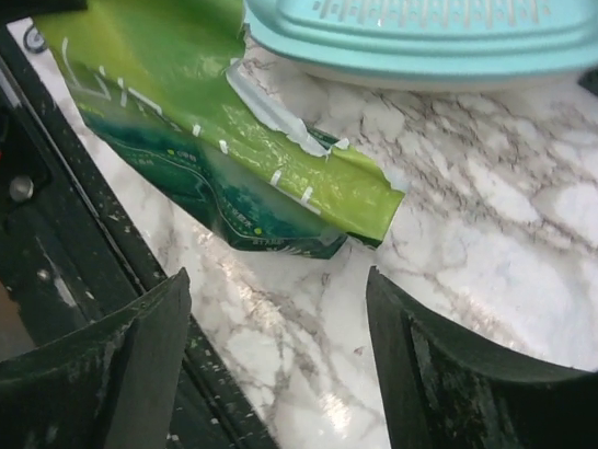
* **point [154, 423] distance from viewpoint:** 11.0 cm.
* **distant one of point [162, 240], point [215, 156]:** Point [162, 240].
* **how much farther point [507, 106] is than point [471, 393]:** 32.3 cm.
